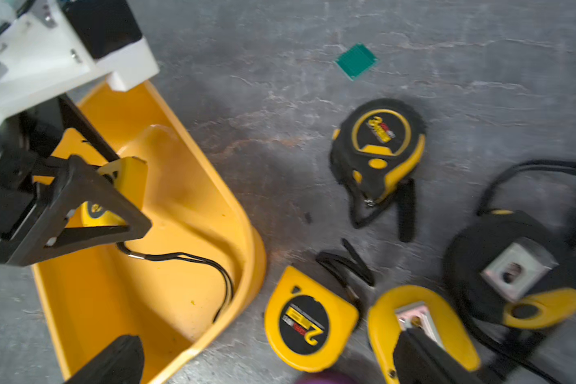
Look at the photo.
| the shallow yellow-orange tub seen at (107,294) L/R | left |
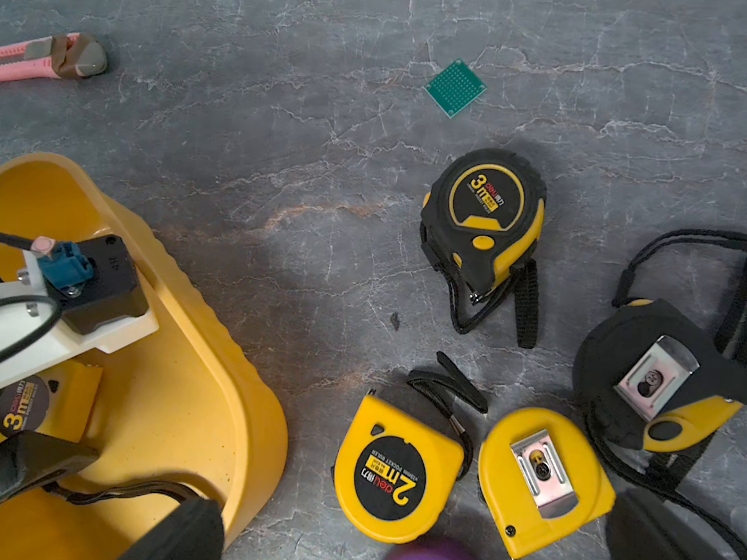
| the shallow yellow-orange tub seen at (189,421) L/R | left |
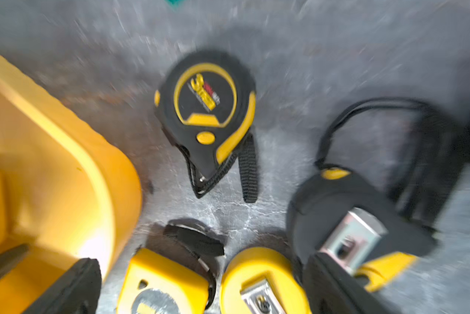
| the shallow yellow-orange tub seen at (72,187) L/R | left |
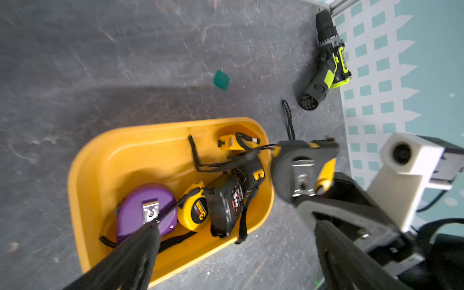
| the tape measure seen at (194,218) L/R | left |
